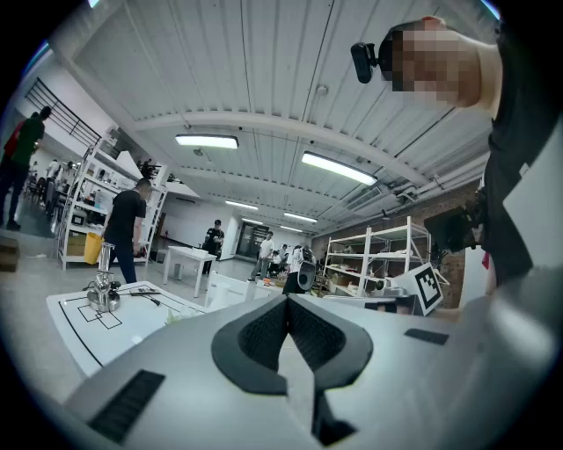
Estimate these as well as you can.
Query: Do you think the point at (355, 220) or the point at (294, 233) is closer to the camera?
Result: The point at (355, 220)
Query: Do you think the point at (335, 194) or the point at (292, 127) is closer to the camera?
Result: The point at (292, 127)
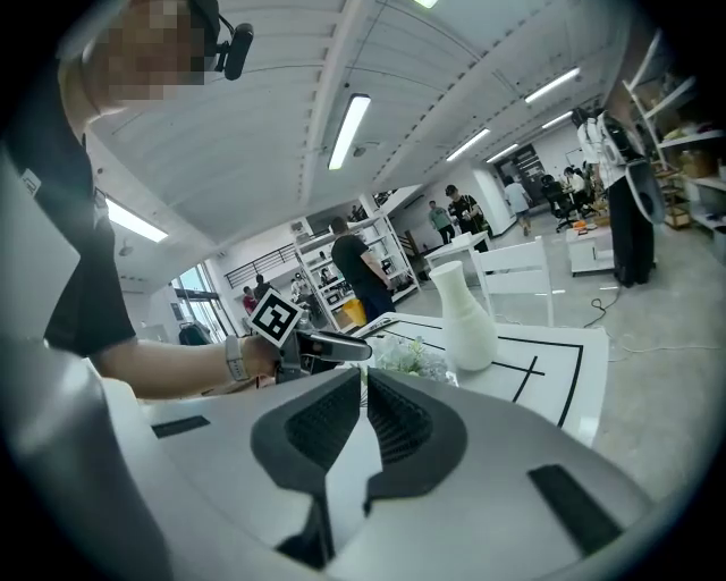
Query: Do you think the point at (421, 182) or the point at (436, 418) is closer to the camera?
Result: The point at (436, 418)
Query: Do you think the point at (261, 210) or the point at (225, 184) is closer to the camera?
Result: The point at (225, 184)
